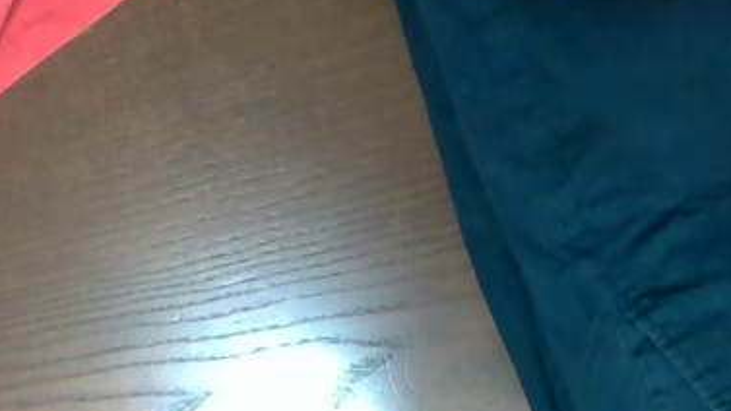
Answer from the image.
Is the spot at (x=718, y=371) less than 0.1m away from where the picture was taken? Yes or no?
No

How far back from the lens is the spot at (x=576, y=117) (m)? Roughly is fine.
~0.23m

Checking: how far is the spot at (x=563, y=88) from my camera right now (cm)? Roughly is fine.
~23cm

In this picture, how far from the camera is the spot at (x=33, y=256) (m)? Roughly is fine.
~0.27m

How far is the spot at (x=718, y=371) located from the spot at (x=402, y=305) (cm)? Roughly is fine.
~13cm

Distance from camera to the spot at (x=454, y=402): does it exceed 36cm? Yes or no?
No

